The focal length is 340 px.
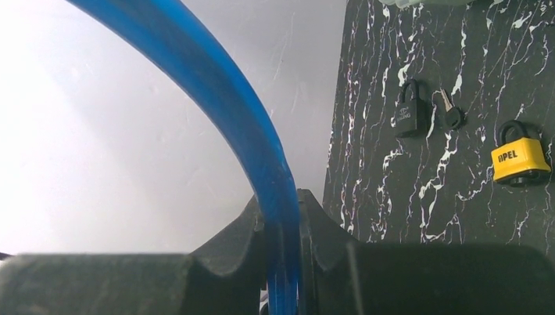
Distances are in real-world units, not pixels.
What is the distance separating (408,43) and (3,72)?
2.527 ft

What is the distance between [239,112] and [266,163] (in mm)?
16

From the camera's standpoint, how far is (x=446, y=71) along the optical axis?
457 millimetres

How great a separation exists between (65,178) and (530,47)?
85.6cm

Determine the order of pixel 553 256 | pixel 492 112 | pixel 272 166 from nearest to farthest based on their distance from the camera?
pixel 272 166, pixel 553 256, pixel 492 112

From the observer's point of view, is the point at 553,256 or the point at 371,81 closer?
the point at 553,256

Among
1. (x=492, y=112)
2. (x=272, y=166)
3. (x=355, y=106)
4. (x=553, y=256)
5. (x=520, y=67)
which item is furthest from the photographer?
(x=355, y=106)

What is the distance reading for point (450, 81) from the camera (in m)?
0.450

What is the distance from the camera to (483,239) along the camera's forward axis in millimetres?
393

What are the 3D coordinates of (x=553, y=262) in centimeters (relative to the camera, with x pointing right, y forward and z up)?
(26.6, 31.6, -10.1)

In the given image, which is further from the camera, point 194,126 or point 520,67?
point 194,126

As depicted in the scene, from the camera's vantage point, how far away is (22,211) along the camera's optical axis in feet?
2.461

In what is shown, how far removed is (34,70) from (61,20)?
0.372ft

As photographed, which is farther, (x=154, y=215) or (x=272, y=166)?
(x=154, y=215)

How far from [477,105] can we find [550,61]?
0.093 m

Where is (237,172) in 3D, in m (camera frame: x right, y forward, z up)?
(-0.099, 0.851, -0.038)

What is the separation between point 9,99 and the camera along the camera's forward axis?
27.38 inches

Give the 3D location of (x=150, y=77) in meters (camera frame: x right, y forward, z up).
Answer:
(-0.278, 0.749, 0.176)

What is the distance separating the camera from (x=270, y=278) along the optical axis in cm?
10.8

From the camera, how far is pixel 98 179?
2.537ft

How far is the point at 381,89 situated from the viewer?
0.613 metres

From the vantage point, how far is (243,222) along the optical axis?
0.336 ft

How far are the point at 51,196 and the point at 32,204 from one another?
4.2 centimetres
